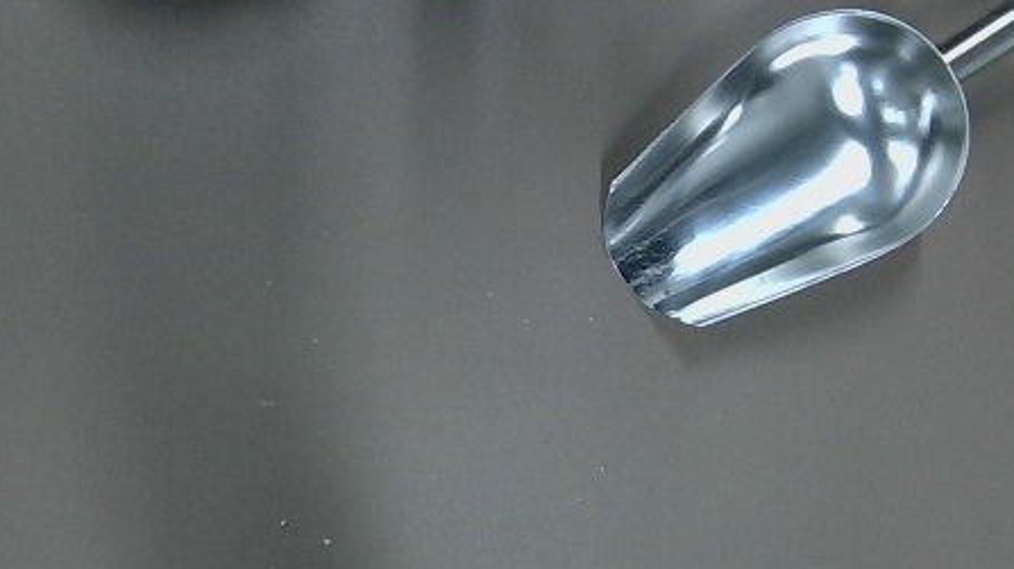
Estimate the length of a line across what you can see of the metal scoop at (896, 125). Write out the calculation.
Real size ≈ 8.9 cm
Edge pixels: (839, 10), (941, 213)
Size in the image = √((941 - 839)² + (213 - 10)²) = 227 px
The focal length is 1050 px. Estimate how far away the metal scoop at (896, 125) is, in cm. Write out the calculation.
Depth = focal length × real size / size in the image = 1050 × 8.9 / 227 = 41.2 cm
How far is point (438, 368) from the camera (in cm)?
43.6
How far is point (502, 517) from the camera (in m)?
0.437
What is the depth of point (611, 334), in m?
0.440
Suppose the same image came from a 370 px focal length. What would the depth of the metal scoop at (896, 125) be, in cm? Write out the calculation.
Depth = focal length × real size / size in the image = 370 × 8.9 / 227 = 14.5 cm
